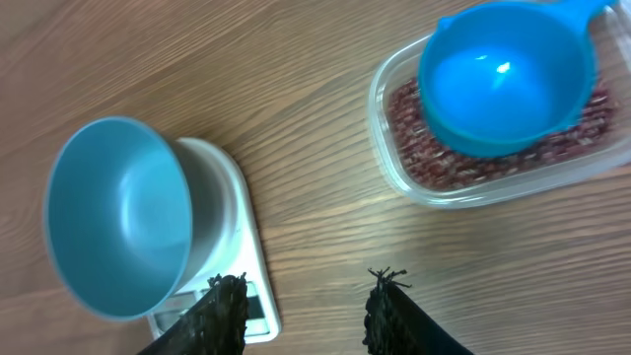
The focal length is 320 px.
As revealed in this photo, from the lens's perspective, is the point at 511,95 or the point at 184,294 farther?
the point at 184,294

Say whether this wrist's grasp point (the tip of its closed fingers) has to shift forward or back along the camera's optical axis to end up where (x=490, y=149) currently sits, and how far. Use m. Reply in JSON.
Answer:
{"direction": "forward", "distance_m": 0.096}

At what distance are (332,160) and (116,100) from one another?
0.970 ft

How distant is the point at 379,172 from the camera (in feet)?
0.959

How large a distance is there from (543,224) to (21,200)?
0.644 metres

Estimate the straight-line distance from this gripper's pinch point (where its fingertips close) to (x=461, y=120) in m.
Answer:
0.169

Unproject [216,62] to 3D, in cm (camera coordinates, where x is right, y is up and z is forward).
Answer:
(-10.7, 12.6, 35.3)

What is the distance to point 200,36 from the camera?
1.184 feet

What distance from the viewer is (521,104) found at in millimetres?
202

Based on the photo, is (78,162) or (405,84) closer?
(405,84)

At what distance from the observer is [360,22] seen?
0.986 ft

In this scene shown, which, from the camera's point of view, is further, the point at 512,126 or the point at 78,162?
the point at 78,162

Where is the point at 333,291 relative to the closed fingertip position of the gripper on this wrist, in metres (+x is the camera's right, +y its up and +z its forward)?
(0.020, -0.075, 0.210)

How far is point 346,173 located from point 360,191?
22 millimetres

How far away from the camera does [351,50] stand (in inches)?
11.92

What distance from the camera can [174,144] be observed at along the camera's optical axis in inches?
10.02

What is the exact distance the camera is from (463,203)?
0.670 ft

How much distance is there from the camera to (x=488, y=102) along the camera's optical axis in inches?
8.24

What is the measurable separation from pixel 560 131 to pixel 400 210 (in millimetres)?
129

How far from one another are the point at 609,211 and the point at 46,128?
63.9cm

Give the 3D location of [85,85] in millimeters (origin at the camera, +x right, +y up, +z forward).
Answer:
(-303, 121, 423)

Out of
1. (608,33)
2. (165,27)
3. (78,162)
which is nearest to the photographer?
(608,33)

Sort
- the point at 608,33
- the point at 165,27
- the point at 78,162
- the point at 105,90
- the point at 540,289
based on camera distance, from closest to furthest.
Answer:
the point at 608,33 < the point at 540,289 < the point at 78,162 < the point at 165,27 < the point at 105,90

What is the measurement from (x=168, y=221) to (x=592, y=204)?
37.0 cm

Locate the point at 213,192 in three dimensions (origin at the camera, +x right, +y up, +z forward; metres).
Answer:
(-0.087, -0.014, 0.280)

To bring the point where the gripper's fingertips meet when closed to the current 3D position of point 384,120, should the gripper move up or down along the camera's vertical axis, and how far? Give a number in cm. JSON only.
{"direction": "up", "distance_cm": 7.3}

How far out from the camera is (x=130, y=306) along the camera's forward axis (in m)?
0.272
